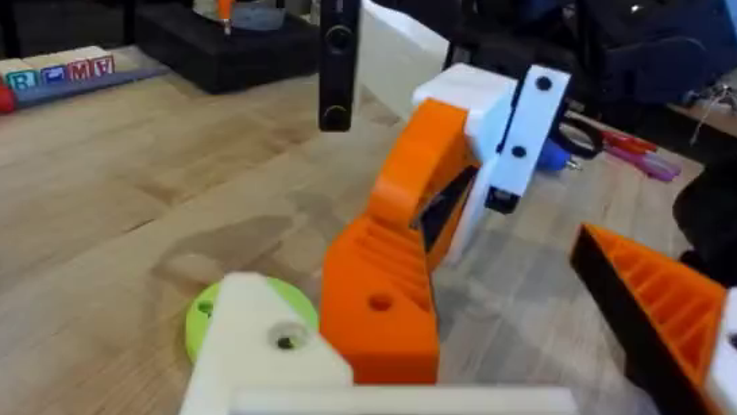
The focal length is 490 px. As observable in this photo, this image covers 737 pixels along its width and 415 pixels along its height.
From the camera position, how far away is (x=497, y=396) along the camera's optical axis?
0.086 m

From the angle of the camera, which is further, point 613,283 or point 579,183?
point 579,183

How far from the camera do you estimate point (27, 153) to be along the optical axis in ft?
1.440

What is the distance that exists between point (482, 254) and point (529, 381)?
142mm

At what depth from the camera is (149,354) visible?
0.306 meters

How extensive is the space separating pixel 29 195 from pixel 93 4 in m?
3.117

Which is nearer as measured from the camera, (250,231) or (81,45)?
(250,231)

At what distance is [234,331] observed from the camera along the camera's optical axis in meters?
0.109

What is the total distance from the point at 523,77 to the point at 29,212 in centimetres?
37.8

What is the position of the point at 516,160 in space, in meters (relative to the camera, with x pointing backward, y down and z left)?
(-0.257, -0.024, -0.076)

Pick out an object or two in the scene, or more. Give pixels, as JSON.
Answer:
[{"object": "holder", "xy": [197, 333]}]

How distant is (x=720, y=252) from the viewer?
1.126ft

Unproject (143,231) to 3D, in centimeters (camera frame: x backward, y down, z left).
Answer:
(-39.3, 2.0, 18.3)

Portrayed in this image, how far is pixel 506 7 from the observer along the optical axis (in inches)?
10.54

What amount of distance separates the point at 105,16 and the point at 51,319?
307.6 cm

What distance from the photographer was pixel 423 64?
30.6 cm

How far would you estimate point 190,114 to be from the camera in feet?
1.859

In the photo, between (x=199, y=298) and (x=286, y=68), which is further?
(x=286, y=68)
